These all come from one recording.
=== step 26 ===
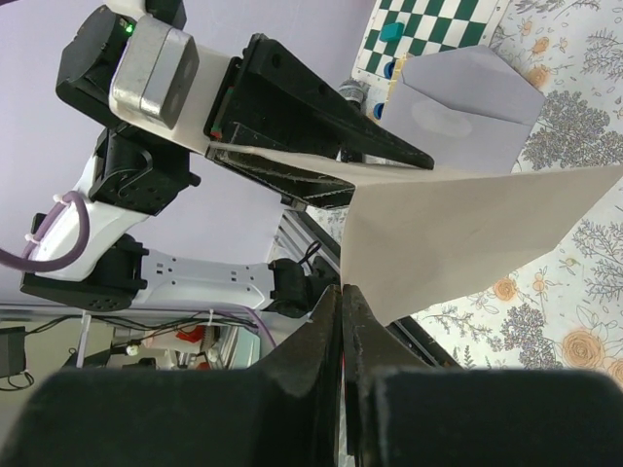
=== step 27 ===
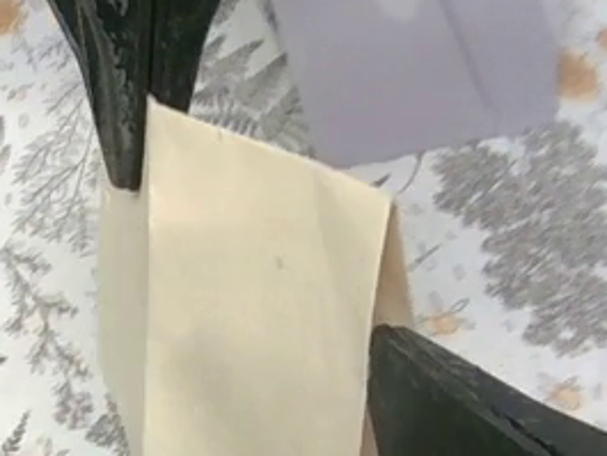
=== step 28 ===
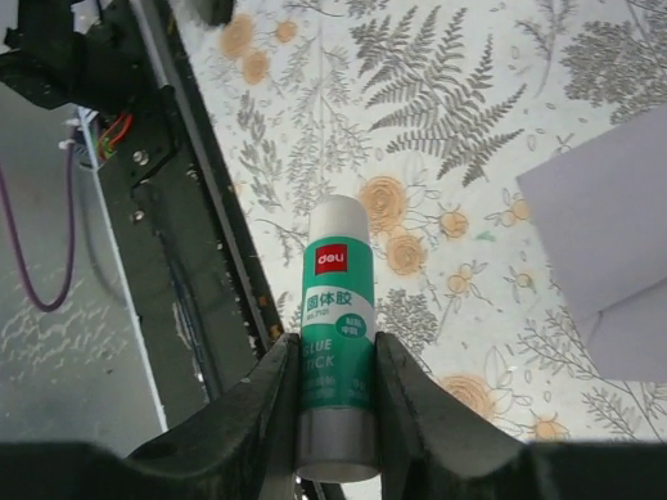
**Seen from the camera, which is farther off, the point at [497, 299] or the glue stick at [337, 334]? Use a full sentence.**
Of the pair the point at [497, 299] and the glue stick at [337, 334], the one farther out is the point at [497, 299].

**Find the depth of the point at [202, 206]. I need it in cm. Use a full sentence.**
The point at [202, 206] appears at a camera distance of 49.0 centimeters.

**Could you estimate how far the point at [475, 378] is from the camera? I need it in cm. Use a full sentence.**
In this image, the depth of the point at [475, 378] is roughly 34.3 centimeters.

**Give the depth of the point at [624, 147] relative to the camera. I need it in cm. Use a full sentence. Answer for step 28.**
Looking through the camera, the point at [624, 147] is about 31.1 centimeters away.

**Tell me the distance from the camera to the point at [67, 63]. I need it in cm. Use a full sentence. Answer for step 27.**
The point at [67, 63] is at a depth of 52.1 centimeters.

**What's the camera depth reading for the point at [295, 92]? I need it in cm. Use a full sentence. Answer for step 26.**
The camera is separated from the point at [295, 92] by 24.2 centimeters.

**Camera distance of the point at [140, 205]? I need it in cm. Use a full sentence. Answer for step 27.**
The camera depth at the point at [140, 205] is 20.8 centimeters.

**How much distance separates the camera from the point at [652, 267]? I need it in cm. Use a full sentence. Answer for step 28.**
In camera coordinates, the point at [652, 267] has a depth of 29.5 centimeters.

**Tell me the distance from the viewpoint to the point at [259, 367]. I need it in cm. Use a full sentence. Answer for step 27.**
The camera's distance to the point at [259, 367] comes out to 17.7 centimeters.

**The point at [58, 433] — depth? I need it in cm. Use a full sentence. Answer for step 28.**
Judging by eye, the point at [58, 433] is 57.6 centimeters from the camera.

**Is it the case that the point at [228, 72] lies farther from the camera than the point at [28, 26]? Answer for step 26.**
nope

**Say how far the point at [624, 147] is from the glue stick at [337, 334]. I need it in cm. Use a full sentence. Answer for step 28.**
The distance of the point at [624, 147] from the glue stick at [337, 334] is about 25.2 centimeters.

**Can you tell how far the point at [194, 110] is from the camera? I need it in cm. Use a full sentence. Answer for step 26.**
The z-distance from the camera to the point at [194, 110] is 24.3 centimeters.

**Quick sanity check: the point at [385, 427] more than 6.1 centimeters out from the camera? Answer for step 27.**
yep

